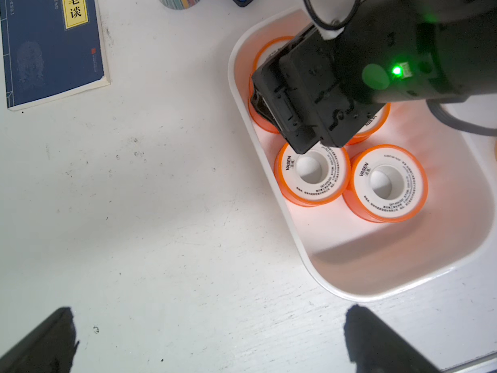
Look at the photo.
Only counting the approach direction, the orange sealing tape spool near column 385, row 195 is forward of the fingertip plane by 17.2 cm.
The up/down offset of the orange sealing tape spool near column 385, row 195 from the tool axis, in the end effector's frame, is 6.0 cm down.
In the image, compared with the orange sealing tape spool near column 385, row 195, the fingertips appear lower.
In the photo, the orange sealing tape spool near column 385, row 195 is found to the right of the gripper.
